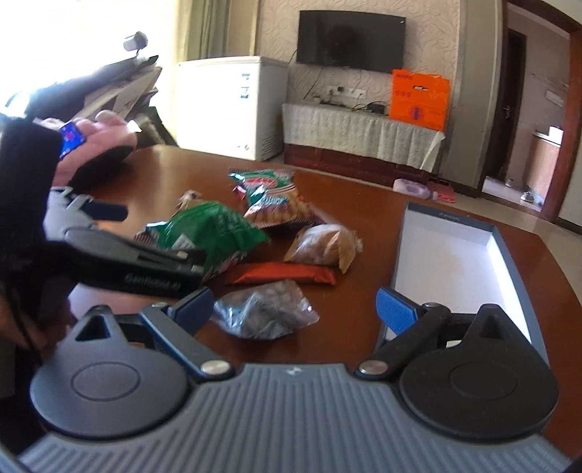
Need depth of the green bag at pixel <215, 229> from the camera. 260 millimeters.
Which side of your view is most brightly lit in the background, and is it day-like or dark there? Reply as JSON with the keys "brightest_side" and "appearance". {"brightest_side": "left", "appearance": "day-like"}
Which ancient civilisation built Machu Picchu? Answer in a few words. The Inca
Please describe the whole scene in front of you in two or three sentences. Several shiny snack-style packets lie on a brown table, next to a white tray-like container with a dark rim. Another black gripper reaches in from the left. Behind the table are a wall-mounted television, a white cabinet-like appliance and a cloth-covered stand with an orange bag or box on it.
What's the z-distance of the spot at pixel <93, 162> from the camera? 474 millimeters.
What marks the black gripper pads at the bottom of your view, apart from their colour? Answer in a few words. Raised round or oval shapes
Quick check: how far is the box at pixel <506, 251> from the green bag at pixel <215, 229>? 377 millimeters.
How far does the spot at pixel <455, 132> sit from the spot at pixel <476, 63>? 637 millimeters.
